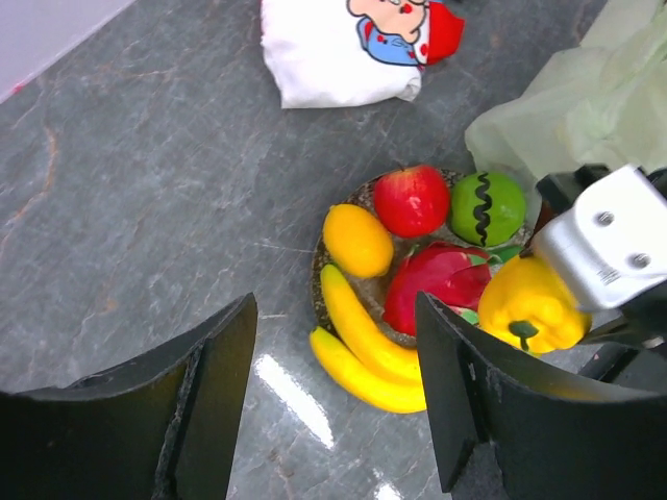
Q: A caption banner slides in from one edge of the photo. From which edge, top or bottom, must it come to cover the yellow pepper at <526, 309> before the red apple?
A) top B) bottom
A: B
Q: In photo terms, if a rope tied to the yellow pepper at <526, 309> is pulled rightwards, does the yellow pepper at <526, 309> move away from the centre or toward the centre?
A) away from the centre B) toward the centre
A: A
Q: If the gripper moved left, as seen from its wrist camera, would that carry it toward the yellow pepper at <526, 309>?
A) no B) yes
A: A
Q: If each object's y is its pixel distance from the top edge of the image, which is nearer zero, the red apple or the yellow pepper at <526, 309>?
A) the yellow pepper B) the red apple
A: B
